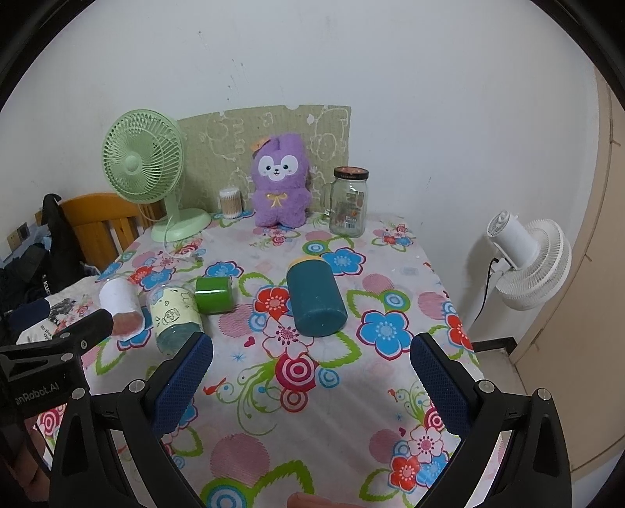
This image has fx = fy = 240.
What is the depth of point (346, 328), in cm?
31.1
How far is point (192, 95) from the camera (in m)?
0.458
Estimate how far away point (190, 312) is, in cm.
25.8
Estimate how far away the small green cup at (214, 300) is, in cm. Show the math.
Real size ~ 5.3 cm
Opposite edges: (212, 276), (216, 314)
Apparent size = sqrt((216 - 212)**2 + (314 - 276)**2) = 38 px
Depth = focal length * real size / apparent size = 240 * 5.3 / 38 = 33.5 cm
